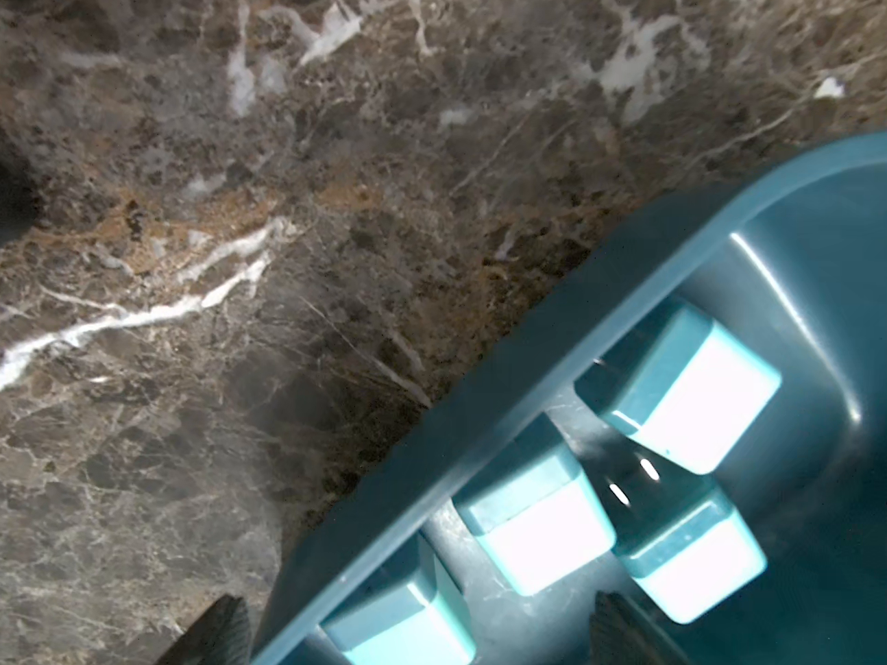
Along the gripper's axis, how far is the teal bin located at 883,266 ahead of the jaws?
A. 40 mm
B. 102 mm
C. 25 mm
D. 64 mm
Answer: D
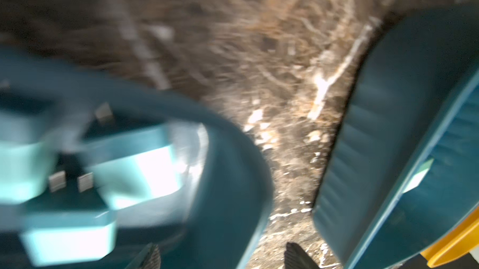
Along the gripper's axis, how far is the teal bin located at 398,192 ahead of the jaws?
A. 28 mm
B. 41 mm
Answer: A
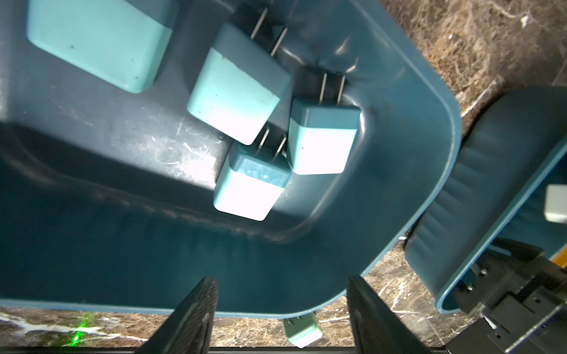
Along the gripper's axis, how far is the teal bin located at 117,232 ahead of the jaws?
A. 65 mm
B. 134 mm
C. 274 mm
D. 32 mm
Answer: D
